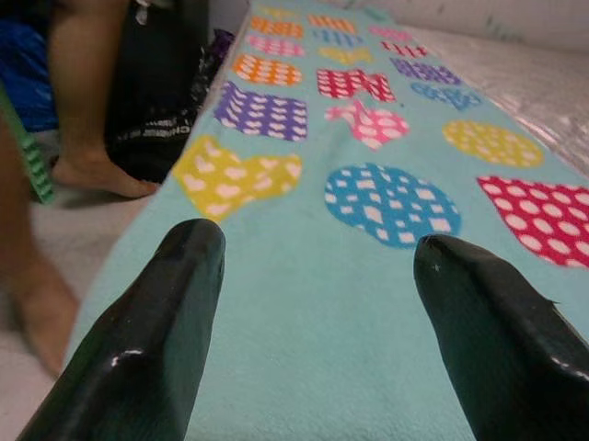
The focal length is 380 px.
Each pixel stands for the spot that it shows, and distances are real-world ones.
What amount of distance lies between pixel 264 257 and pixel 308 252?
3.3 centimetres

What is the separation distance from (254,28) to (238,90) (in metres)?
0.384

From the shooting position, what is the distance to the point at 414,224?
321mm

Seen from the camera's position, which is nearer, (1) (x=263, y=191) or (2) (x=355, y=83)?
(1) (x=263, y=191)

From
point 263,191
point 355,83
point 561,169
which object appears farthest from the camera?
point 355,83

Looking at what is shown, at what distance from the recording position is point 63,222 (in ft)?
2.833

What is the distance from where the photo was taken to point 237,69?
22.56 inches

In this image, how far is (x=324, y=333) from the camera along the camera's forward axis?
21.8 cm

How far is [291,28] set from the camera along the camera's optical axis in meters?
0.874

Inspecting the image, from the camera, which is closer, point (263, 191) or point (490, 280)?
point (490, 280)

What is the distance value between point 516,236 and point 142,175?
90.2 cm

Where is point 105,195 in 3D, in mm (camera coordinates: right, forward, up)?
(-490, 953, 61)

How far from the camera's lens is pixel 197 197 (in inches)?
12.01

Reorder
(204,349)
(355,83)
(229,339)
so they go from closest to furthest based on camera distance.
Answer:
(204,349) < (229,339) < (355,83)

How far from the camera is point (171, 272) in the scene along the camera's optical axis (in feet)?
0.234

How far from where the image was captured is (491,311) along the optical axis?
0.216ft

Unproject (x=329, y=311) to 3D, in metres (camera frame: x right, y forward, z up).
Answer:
(0.020, 0.231, -0.058)

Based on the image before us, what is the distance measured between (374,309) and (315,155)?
20.2cm

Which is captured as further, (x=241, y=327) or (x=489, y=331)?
(x=241, y=327)

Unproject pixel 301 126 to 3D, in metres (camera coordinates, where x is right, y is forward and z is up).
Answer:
(0.006, 0.449, 0.112)

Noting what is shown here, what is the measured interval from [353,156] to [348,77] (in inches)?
11.59

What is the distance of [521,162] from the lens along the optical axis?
0.466 m

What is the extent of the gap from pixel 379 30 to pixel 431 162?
2.528 feet
